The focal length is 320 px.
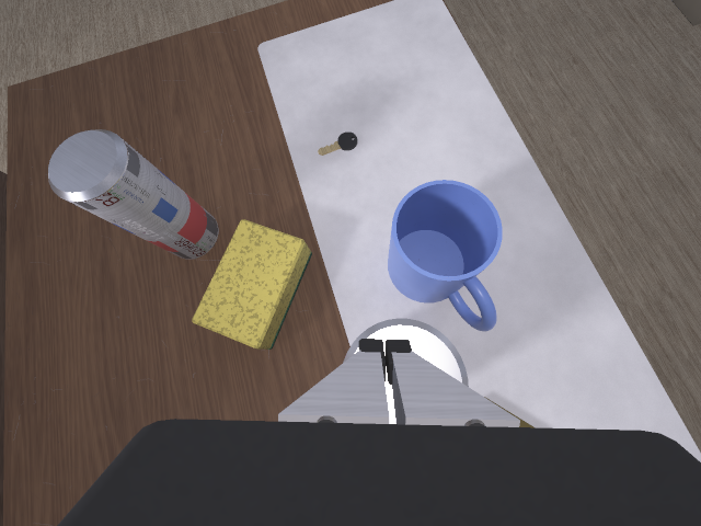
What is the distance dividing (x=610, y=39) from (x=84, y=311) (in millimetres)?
1740

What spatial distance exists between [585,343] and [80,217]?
0.511 m

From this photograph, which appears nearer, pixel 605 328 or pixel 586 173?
pixel 605 328

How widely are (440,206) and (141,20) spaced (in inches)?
71.84

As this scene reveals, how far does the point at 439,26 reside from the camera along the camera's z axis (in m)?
0.383

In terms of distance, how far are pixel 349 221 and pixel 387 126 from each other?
0.117m

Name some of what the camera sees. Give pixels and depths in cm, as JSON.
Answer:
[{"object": "sponge", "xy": [254, 285], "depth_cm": 27.5}, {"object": "key", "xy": [342, 144], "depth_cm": 34.4}, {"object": "mug", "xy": [445, 247], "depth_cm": 30.4}, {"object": "can", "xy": [130, 193], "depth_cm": 21.6}]

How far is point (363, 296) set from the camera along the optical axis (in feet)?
0.989

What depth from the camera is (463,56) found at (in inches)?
14.49

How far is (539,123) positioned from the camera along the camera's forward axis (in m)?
1.124

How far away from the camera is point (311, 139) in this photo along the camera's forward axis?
35.3 cm

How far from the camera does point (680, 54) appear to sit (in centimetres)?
115.7

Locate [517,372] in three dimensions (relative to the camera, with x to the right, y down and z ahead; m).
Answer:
(0.141, 0.092, 0.273)

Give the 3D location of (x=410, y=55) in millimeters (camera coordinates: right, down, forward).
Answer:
(69, -240, 374)

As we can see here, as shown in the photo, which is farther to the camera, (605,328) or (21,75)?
(21,75)

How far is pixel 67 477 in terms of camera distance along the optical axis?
279 millimetres

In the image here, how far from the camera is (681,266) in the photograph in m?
0.956
